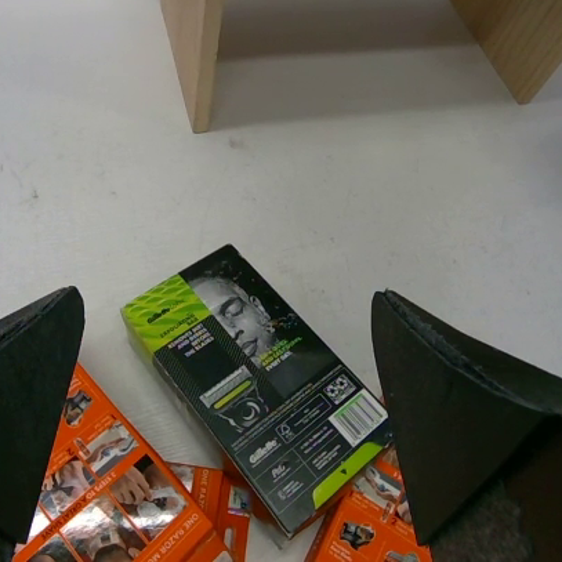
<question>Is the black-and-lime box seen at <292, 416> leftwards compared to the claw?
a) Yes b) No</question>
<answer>b</answer>
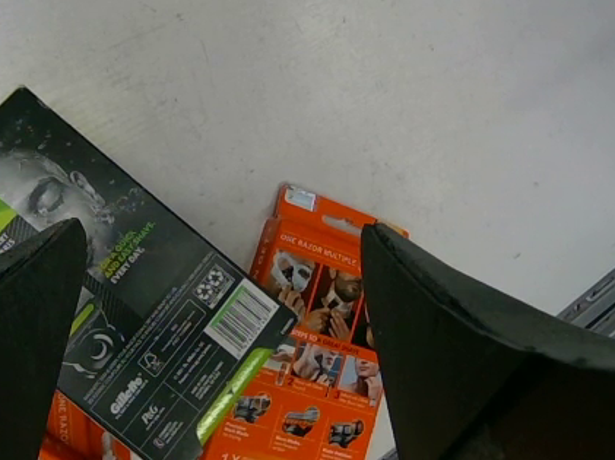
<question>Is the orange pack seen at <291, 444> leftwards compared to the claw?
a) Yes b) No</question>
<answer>b</answer>
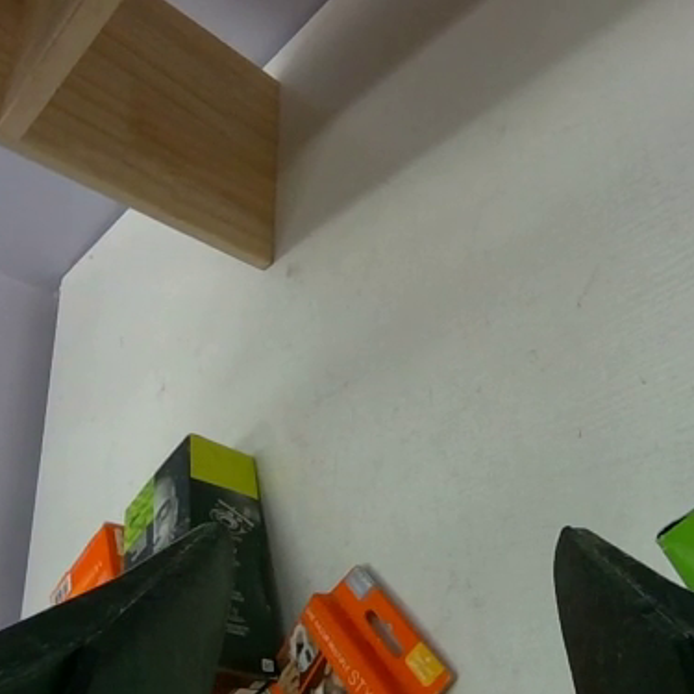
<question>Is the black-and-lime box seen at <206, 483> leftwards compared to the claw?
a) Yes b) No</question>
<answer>a</answer>
